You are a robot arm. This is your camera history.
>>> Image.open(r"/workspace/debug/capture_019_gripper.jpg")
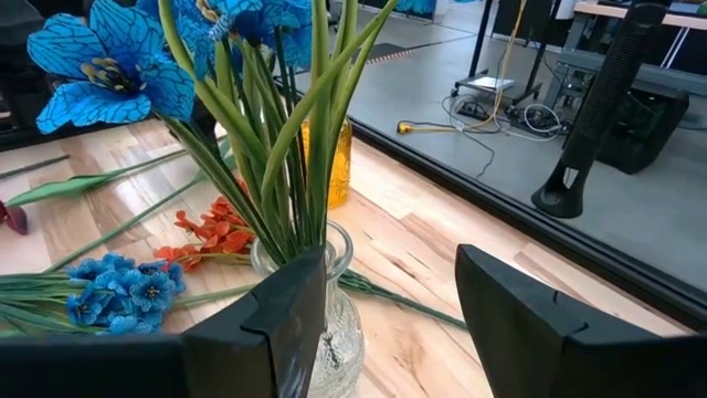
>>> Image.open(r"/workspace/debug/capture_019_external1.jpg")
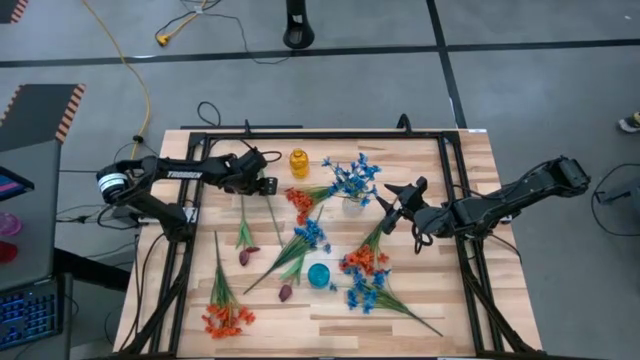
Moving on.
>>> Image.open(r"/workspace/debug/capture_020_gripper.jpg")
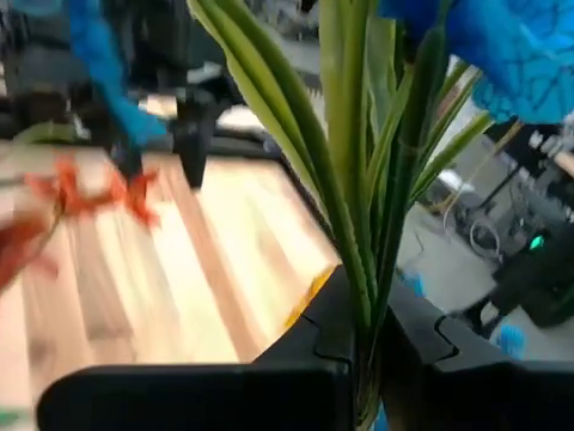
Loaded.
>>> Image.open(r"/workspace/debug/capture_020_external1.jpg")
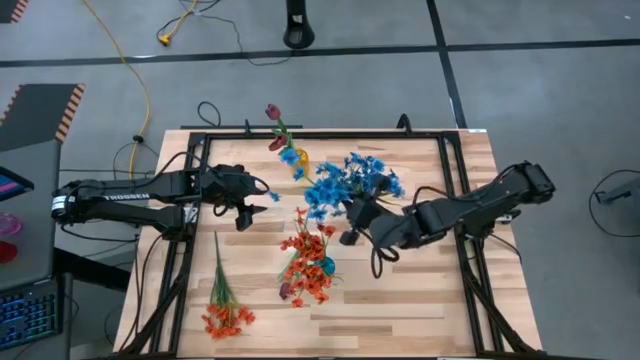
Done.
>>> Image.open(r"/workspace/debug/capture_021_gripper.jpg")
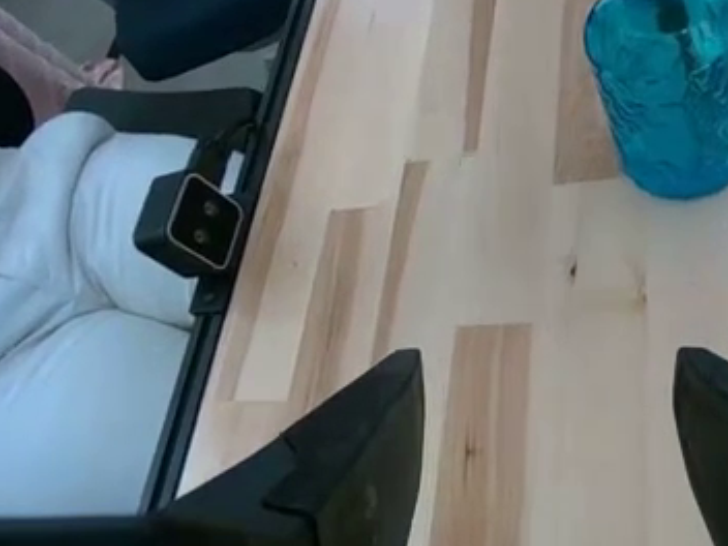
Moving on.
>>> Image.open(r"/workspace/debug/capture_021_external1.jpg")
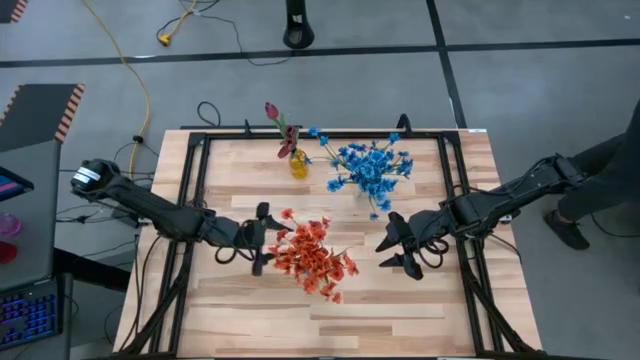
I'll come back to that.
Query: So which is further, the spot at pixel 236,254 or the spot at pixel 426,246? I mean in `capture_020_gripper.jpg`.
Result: the spot at pixel 426,246
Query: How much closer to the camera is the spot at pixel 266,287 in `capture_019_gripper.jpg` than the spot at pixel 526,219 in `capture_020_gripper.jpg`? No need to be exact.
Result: 253 cm
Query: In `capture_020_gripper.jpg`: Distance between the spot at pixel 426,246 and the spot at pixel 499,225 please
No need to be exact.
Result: 83 cm
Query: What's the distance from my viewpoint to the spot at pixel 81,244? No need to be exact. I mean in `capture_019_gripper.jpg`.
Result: 36 cm
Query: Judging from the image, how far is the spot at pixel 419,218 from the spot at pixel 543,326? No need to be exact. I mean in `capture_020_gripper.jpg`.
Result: 105 cm
